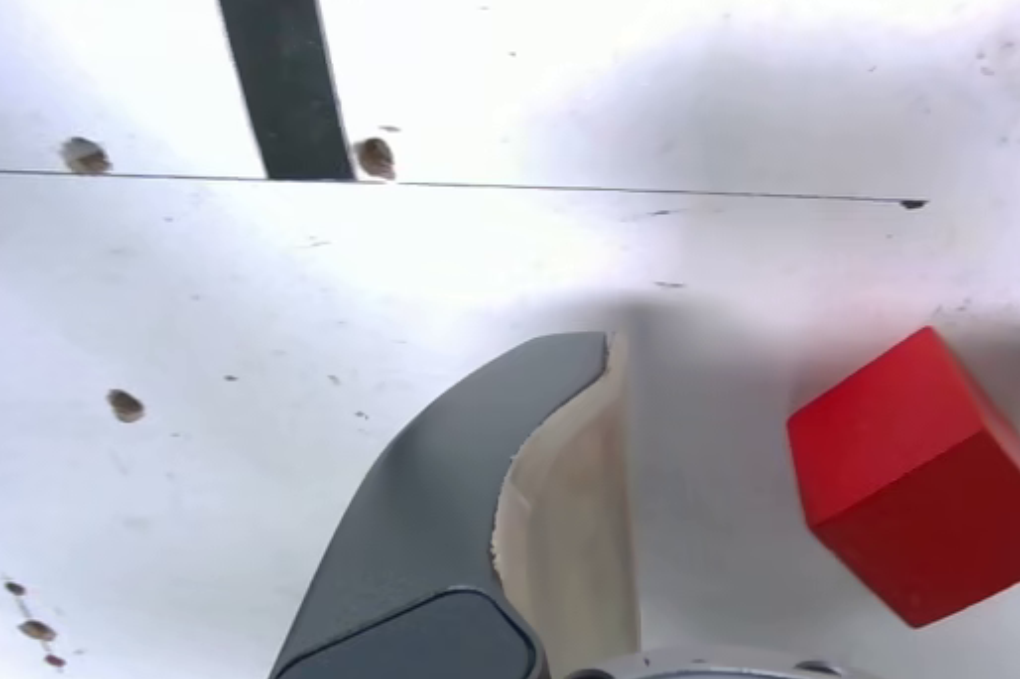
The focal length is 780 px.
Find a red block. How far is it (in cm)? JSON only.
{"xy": [925, 491], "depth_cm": 14.4}
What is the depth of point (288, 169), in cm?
16.6
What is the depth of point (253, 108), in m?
0.159
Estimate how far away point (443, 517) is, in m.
0.082
